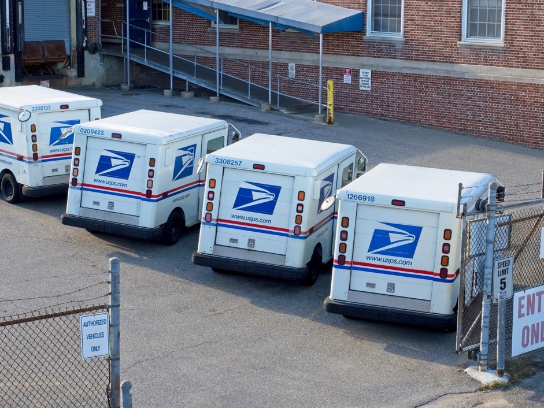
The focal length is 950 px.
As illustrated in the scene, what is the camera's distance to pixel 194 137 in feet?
52.3

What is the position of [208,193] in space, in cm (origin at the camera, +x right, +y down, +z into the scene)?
(-93, -16, 1403)

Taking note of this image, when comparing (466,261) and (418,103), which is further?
(418,103)

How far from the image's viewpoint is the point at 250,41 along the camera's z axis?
2960 cm

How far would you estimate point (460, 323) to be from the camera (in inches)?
439

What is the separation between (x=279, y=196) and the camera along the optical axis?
44.9 ft

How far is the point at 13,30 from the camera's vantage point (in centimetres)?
2960

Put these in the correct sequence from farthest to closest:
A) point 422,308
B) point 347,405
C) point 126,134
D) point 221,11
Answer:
point 221,11 > point 126,134 > point 422,308 > point 347,405

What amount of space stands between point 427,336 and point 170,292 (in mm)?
3838

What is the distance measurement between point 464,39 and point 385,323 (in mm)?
13827

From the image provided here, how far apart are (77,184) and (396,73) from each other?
12.9 m

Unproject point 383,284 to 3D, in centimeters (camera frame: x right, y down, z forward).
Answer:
(144, 103, 1228)

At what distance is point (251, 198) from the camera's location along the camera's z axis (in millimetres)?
13854

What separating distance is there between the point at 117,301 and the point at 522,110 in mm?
18210

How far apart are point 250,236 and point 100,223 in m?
2.98

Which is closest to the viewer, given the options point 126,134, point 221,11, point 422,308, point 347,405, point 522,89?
point 347,405

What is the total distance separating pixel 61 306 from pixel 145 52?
1955cm

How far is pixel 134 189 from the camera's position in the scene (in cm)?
1530

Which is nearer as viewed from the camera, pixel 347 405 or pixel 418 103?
pixel 347 405

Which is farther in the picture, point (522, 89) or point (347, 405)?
point (522, 89)

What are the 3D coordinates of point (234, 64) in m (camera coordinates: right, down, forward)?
(-1.19, -4.41, 30.13)

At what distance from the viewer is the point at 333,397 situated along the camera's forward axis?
10.4 meters

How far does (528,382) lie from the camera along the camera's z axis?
10.7 m
